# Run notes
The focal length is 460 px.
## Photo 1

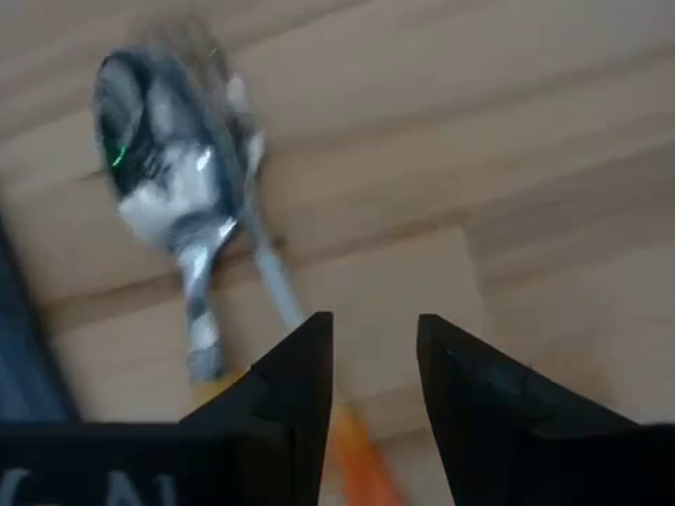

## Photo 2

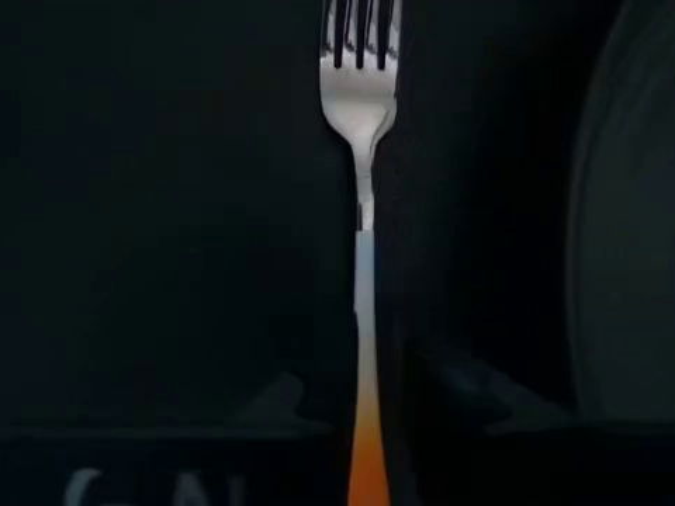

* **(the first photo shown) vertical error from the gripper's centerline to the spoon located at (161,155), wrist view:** 3.9 cm up
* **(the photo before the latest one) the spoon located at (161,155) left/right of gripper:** left
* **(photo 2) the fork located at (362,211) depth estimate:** 11.5 cm
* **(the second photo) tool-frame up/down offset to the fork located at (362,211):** 2.7 cm up
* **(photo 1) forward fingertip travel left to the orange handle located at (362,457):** 0.8 cm
